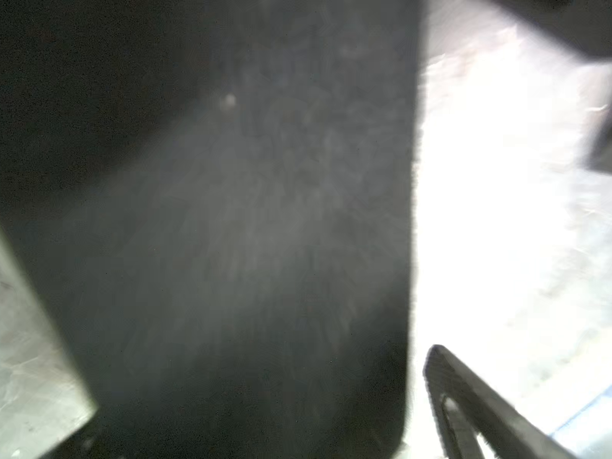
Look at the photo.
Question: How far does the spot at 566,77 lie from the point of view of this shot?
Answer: 11.6cm

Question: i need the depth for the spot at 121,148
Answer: 8.2cm

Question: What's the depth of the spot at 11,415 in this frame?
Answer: 10.0cm

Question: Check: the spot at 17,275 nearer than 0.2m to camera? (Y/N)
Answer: Y

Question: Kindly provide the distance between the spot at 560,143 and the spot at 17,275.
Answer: 23.4cm

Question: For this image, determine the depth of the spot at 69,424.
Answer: 10.7cm

